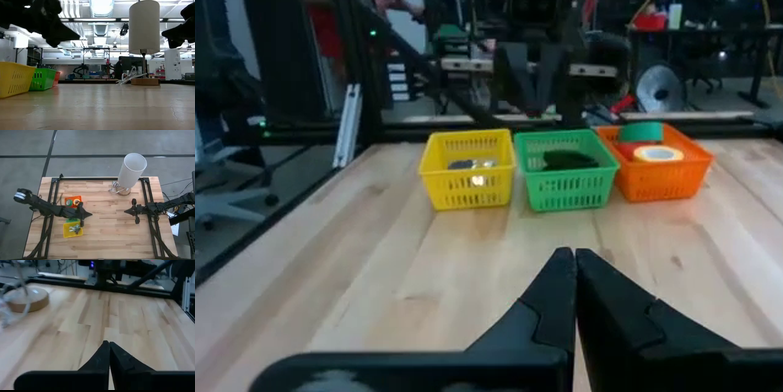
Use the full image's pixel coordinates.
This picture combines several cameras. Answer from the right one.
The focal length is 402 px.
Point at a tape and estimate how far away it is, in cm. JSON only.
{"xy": [656, 154], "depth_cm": 49.7}
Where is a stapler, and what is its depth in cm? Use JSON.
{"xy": [570, 160], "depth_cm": 52.8}
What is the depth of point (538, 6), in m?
0.345
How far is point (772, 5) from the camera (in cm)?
396.3
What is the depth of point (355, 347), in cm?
29.3
